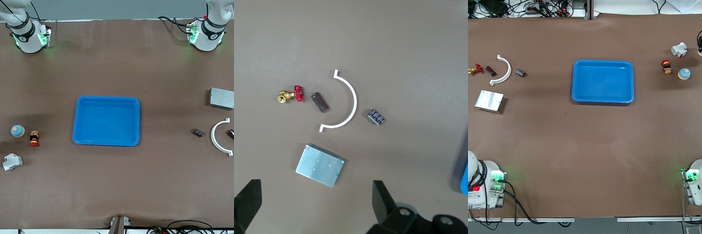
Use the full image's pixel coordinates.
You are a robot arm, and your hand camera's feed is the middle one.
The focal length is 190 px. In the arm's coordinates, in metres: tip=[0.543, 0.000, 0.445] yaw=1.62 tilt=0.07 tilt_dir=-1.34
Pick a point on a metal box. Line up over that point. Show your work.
Metal box: at (321, 166)
Going straight down, the gripper lands at: (334, 125)
Offset right in the image ≈ -0.043 m
Offset up in the image ≈ -0.129 m
Image right, in the arm's axes = (cos(yaw), sin(yaw)) = (cos(1.62), sin(1.62)) = (-0.049, 0.999)
Image up, in the arm's axes = (-sin(yaw), cos(yaw)) = (-0.999, -0.049)
Move = offset right * image right + offset up * image up = -0.043 * (-0.049, 0.999) + (-0.129) * (-0.999, -0.049) = (0.131, -0.037) m
Target = tip + move = (0.543, 0.000) + (0.131, -0.037) = (0.674, -0.037) m
Distance to move = sqrt(0.131^2 + (-0.037)^2) = 0.136 m
Lined up to begin with (within 0.02 m)? 0.136 >= 0.02, so no
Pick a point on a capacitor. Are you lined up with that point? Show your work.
Capacitor: at (320, 102)
Going straight down, the gripper lands at: (334, 125)
Offset right in the image ≈ -0.044 m
Offset up in the image ≈ 0.072 m
Image right, in the arm's axes = (cos(yaw), sin(yaw)) = (cos(1.62), sin(1.62)) = (-0.049, 0.999)
Image up, in the arm's axes = (-sin(yaw), cos(yaw)) = (-0.999, -0.049)
Move = offset right * image right + offset up * image up = -0.044 * (-0.049, 0.999) + 0.072 * (-0.999, -0.049) = (-0.070, -0.047) m
Target = tip + move = (0.543, 0.000) + (-0.070, -0.047) = (0.473, -0.047) m
Distance to move = sqrt((-0.070)^2 + (-0.047)^2) = 0.084 m
Lined up (within 0.02 m)? 0.084 >= 0.02, so no
